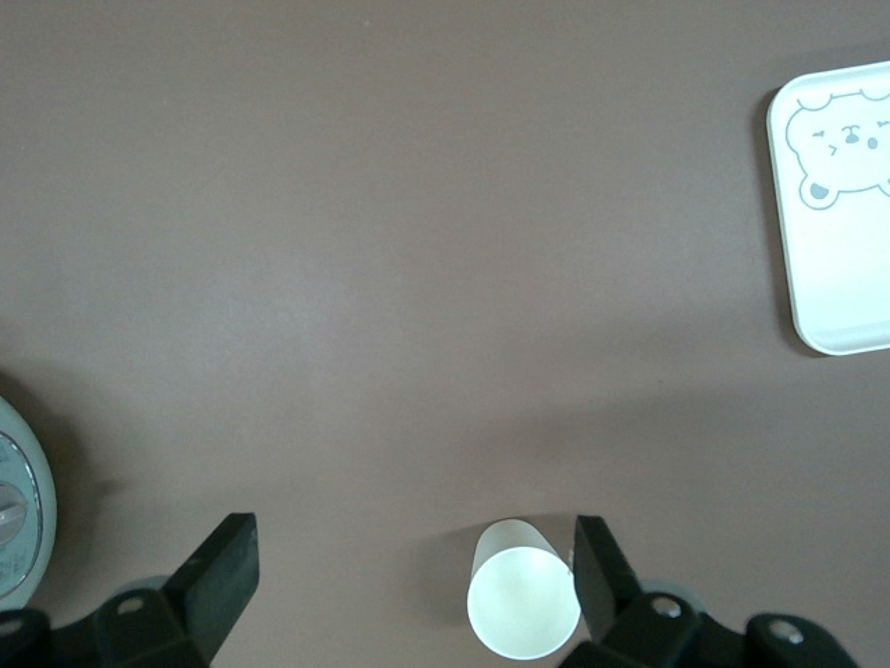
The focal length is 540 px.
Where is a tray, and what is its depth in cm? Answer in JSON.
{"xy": [829, 117], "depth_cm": 42.6}
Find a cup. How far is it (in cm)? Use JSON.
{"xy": [523, 608], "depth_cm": 36.3}
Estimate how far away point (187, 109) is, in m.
0.433
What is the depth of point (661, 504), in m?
0.439
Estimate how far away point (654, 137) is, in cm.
43.0
